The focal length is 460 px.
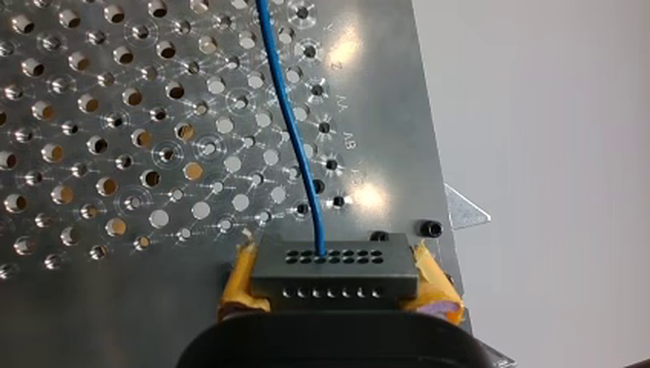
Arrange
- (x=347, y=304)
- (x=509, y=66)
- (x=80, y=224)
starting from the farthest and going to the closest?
(x=509, y=66) → (x=80, y=224) → (x=347, y=304)

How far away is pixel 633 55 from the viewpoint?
0.310 metres

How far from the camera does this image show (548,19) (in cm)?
29.5

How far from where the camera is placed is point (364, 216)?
249 mm

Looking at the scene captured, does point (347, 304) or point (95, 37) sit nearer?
point (347, 304)

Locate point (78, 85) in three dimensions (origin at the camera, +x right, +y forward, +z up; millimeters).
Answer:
(-117, 219, 53)

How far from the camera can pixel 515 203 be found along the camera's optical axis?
0.295 meters

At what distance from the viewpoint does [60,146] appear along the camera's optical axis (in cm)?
21.7

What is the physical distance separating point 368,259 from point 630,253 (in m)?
0.278

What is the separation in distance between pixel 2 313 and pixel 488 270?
264mm

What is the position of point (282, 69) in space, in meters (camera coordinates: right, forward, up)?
(-0.023, 0.238, 0.066)

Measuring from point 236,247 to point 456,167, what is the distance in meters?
0.140

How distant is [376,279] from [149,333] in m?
0.154

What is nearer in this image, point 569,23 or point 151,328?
point 151,328

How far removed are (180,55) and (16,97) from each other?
0.250ft

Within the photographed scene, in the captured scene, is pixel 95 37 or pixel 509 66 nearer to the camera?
pixel 95 37

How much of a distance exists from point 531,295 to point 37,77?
305 mm

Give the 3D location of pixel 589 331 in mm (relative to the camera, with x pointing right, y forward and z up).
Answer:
(178, 315, -92)

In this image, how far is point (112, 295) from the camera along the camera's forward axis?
0.222 meters

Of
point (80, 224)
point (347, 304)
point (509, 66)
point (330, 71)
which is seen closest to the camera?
point (347, 304)

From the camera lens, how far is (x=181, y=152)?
0.228 m

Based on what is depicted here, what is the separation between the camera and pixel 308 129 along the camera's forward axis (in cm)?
24.2

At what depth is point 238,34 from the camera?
9.20 inches
